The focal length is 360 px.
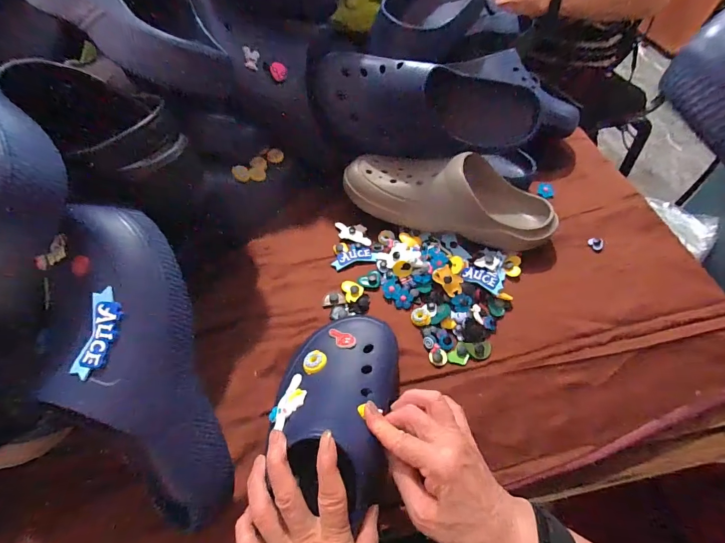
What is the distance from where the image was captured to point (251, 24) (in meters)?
0.433

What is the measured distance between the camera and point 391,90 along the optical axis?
1.543 feet

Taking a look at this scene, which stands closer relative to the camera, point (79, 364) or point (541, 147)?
point (79, 364)

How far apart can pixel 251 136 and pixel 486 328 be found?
38.7cm

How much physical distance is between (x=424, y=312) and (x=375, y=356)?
11.0cm

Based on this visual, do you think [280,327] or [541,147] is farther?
[541,147]

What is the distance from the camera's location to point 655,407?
1.258 ft

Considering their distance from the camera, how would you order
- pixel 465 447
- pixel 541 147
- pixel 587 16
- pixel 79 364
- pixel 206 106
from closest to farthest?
pixel 79 364 → pixel 465 447 → pixel 206 106 → pixel 541 147 → pixel 587 16

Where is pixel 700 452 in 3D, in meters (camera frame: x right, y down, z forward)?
(0.340, 0.182, 0.364)

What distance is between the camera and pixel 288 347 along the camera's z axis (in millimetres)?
430

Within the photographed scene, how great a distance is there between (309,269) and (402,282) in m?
0.128

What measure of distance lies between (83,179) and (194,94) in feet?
0.496

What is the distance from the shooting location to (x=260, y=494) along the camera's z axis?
0.287m

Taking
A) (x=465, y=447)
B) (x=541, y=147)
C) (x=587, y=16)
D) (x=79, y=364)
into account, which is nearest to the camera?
(x=79, y=364)

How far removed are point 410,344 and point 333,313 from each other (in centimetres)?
10.2

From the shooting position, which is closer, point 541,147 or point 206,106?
point 206,106

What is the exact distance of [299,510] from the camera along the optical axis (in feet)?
0.897

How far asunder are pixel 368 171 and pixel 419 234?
0.115 meters

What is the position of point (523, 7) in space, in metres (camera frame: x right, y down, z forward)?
(0.343, -0.563, 0.785)

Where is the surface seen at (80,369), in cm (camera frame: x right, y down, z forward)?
(-19.7, 6.9, 25.3)

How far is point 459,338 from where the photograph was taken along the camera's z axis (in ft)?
1.418

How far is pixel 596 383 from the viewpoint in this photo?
41.0 centimetres

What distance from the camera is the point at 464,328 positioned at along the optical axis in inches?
17.18
